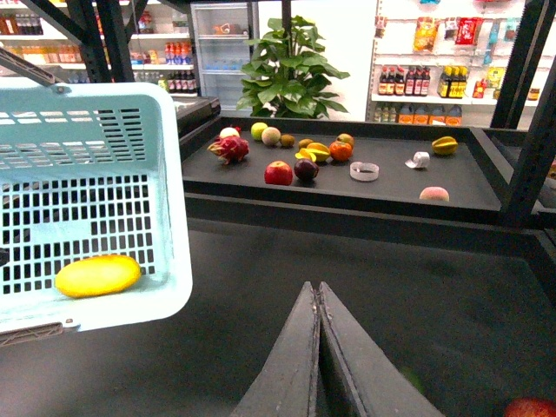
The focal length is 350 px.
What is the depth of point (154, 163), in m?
0.576
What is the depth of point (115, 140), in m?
0.504
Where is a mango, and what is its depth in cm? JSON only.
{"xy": [97, 274], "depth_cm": 48.1}
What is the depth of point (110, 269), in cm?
48.7
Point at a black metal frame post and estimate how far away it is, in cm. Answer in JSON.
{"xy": [532, 130], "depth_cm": 71.6}
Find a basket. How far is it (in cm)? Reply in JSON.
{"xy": [95, 157], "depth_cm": 53.6}
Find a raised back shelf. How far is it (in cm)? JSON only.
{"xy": [373, 187], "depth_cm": 114.0}
